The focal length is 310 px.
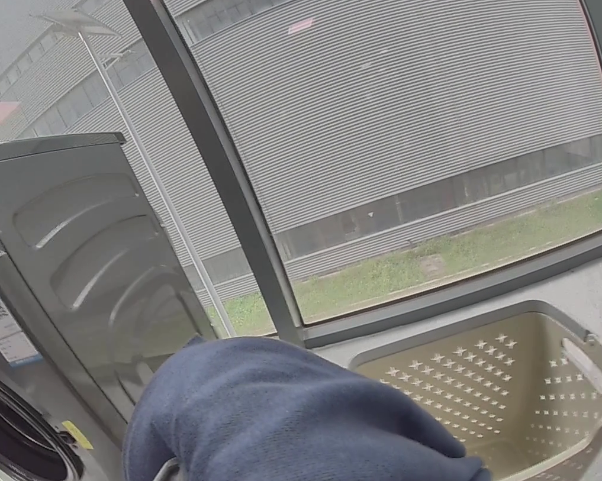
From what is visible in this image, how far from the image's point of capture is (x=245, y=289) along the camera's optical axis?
1.065 metres

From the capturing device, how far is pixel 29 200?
0.258 metres

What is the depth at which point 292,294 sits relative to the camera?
3.479 ft

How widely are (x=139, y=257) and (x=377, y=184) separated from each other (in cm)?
77.5

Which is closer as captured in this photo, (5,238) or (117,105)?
(5,238)

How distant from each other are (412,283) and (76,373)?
108.8 centimetres

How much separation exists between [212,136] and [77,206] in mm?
482

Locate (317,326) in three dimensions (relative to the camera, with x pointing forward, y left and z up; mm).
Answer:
(1116, -68, -307)

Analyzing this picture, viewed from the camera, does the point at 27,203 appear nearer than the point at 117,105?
Yes

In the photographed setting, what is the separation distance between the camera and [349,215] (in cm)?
103.8

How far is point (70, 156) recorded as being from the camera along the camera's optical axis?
0.354 meters

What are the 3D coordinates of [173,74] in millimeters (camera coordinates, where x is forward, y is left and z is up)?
(708, 294, 438)

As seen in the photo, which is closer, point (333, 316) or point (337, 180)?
point (337, 180)

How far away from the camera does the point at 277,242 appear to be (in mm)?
1048

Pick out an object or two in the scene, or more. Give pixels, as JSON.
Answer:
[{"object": "basket", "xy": [502, 399]}, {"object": "blue cloth", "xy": [303, 449]}]

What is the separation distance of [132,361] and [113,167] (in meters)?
0.334

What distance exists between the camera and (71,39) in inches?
29.38

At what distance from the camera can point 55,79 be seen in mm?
781
